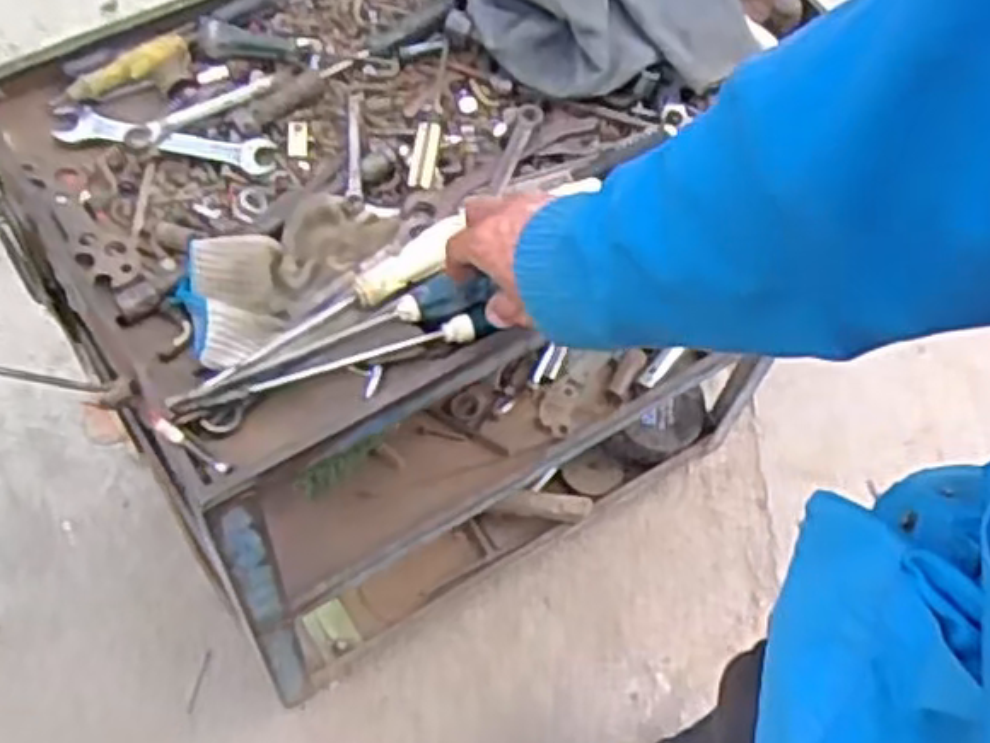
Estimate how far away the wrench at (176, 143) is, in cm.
83.4
